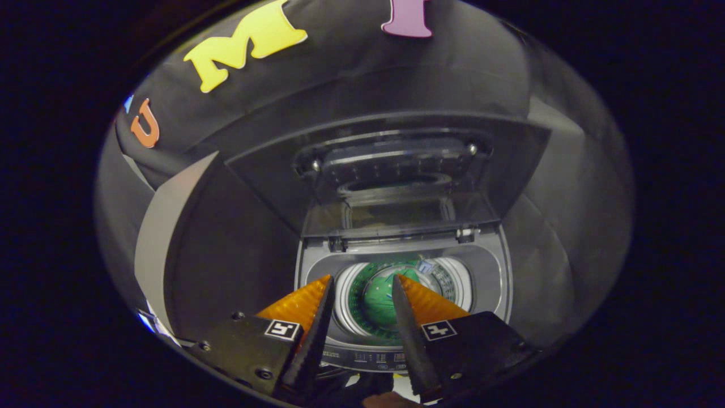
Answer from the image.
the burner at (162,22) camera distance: burner not visible
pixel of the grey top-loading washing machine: (487,266)
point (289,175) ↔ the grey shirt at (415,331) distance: grey shirt not visible
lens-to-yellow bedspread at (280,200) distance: no yellow bedspread in view
